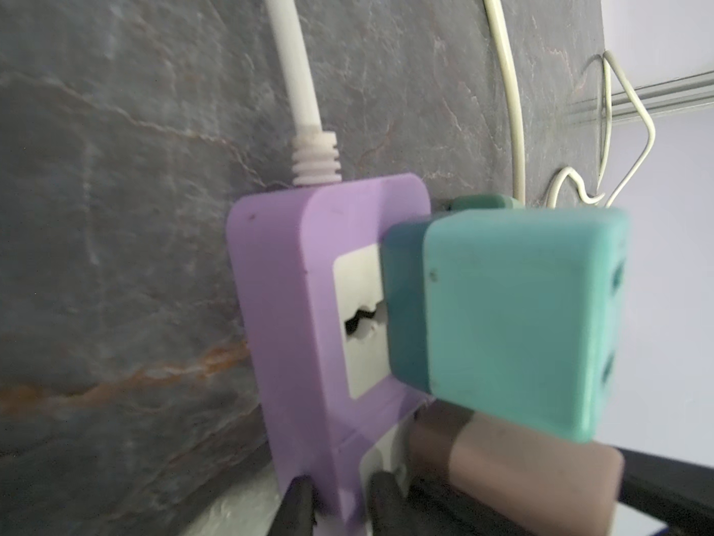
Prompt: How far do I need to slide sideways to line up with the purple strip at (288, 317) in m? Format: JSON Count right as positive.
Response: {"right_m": -0.009}

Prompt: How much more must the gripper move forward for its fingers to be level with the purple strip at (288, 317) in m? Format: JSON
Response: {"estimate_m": 0.007}

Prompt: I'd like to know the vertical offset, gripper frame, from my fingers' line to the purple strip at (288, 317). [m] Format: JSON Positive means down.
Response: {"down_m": -0.050}

